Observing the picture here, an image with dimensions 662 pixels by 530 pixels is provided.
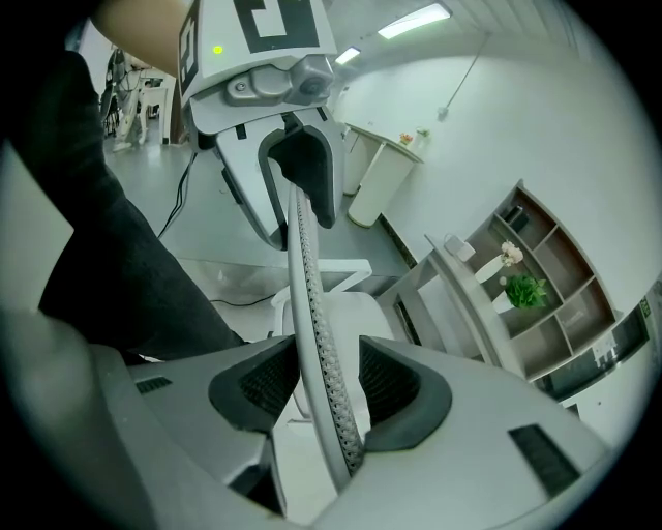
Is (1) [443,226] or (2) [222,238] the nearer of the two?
(2) [222,238]

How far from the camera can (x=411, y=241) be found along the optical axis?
4.295 feet

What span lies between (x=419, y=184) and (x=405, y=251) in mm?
630

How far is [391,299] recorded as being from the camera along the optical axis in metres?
1.166

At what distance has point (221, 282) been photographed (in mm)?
738

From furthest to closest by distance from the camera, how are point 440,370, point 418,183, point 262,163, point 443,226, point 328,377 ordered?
1. point 418,183
2. point 443,226
3. point 262,163
4. point 328,377
5. point 440,370

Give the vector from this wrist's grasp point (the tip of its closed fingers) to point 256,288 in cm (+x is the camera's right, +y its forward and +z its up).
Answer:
(-42.8, 73.7, -9.9)

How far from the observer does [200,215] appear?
2.534ft

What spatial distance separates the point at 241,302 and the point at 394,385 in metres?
0.953

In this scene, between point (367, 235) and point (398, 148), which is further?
point (367, 235)

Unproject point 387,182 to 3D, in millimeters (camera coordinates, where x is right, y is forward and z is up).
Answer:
(465, 1171, 658)

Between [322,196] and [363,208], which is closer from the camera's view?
[322,196]

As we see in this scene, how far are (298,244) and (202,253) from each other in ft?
2.693

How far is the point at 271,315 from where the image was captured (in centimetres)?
85.4

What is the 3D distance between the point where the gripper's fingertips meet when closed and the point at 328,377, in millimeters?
38

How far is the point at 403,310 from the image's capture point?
48.53 inches

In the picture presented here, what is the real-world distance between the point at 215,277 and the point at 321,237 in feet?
2.343

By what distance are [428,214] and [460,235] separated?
333 mm

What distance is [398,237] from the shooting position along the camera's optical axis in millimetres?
1425

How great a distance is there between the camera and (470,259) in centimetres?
82.2

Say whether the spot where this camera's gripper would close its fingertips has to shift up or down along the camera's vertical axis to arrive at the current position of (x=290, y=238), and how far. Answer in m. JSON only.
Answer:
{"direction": "up", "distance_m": 0.070}

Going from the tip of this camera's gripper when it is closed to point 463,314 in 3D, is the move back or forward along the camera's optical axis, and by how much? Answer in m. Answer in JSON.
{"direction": "forward", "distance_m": 0.440}

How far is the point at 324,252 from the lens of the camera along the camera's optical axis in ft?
3.337

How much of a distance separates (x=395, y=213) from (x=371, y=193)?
0.379 metres

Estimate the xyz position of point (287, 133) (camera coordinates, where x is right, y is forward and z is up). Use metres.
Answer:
(-0.038, 0.109, 0.111)

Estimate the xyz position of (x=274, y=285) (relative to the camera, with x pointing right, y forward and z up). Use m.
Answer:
(-0.327, 0.865, -0.134)

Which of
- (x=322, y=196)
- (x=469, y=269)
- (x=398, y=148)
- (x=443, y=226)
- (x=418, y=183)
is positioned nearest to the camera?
(x=322, y=196)
